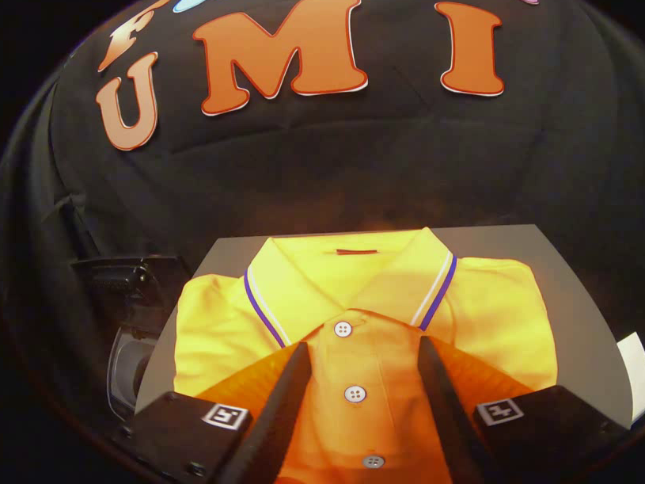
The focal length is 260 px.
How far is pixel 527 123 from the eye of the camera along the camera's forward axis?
0.418 metres

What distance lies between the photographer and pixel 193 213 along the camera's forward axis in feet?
2.440

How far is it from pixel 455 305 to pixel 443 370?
0.236 ft

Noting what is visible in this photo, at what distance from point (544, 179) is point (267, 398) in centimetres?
80.3

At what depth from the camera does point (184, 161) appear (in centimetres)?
61.1

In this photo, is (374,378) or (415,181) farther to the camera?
(415,181)

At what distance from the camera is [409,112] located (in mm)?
473

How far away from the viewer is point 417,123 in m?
0.490

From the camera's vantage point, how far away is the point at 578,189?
0.482 meters

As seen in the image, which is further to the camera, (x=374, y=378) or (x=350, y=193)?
(x=350, y=193)

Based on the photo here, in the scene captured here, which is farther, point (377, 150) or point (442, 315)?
point (377, 150)

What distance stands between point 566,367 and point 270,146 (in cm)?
66.2

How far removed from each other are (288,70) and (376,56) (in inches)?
7.23

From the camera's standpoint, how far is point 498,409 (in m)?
0.053

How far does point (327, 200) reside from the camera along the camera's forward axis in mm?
663

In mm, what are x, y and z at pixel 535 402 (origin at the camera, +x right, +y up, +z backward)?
(69, -64, -48)

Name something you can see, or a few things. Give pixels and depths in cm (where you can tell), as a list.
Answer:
- folded yellow polo shirt [365,324]
- grey table [563,284]: 15.7 cm

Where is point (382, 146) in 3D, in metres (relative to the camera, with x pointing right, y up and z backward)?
(0.129, 0.251, -0.541)
